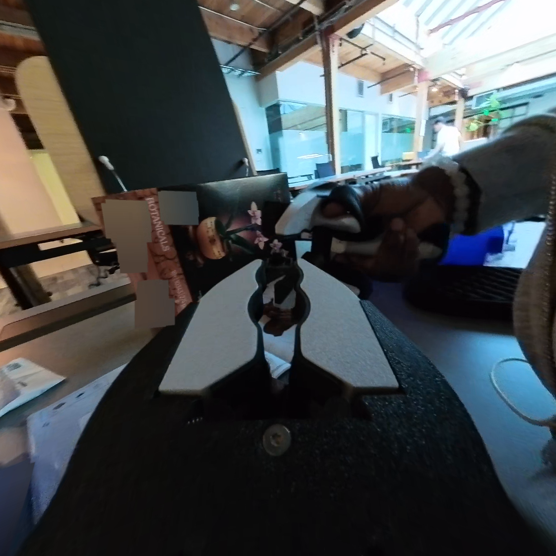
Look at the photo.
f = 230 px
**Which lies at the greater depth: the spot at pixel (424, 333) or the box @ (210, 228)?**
the box @ (210, 228)

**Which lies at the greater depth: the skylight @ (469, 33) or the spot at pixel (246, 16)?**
the skylight @ (469, 33)

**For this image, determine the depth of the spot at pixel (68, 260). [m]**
3.739 meters

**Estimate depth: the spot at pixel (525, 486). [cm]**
13.2 centimeters

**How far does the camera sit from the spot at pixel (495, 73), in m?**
4.740 meters

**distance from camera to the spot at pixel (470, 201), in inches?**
8.4 inches

